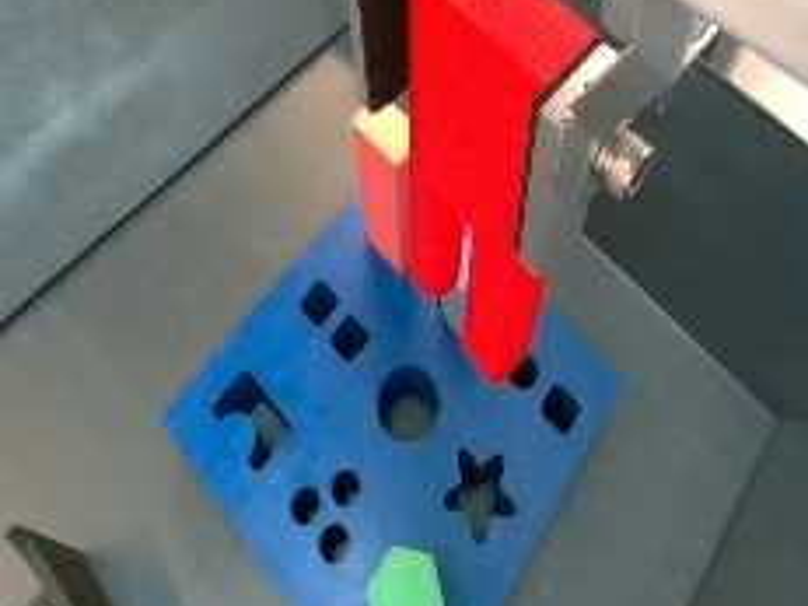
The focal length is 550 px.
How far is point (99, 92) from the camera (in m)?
0.468
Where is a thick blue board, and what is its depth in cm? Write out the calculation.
Pixel: (306, 355)
Edge pixels: (205, 368), (529, 548)
Apparent size = sqrt((529 - 205)^2 + (548 - 368)^2) = 371 px
True size: about 23.8 cm
Distance from the camera = focal length * true size / apparent size = 550 * 23.8 / 371 = 35.3 cm
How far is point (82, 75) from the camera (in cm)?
46.1
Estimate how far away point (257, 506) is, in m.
0.348
